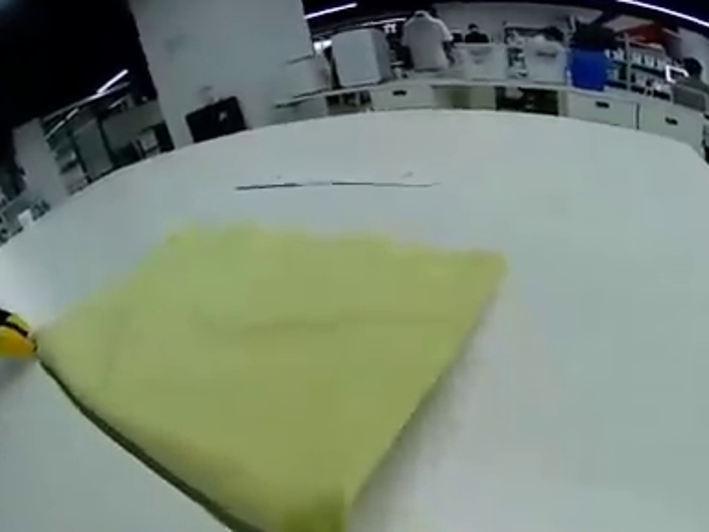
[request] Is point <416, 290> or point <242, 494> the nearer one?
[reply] point <242, 494>
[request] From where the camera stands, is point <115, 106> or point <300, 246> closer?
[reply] point <300, 246>
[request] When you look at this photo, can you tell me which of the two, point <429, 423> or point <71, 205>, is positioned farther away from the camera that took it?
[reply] point <71, 205>
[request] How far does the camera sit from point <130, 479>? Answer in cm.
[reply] 15.0cm
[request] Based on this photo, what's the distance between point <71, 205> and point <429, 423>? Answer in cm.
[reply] 145.4cm
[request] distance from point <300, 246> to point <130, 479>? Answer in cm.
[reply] 21.7cm
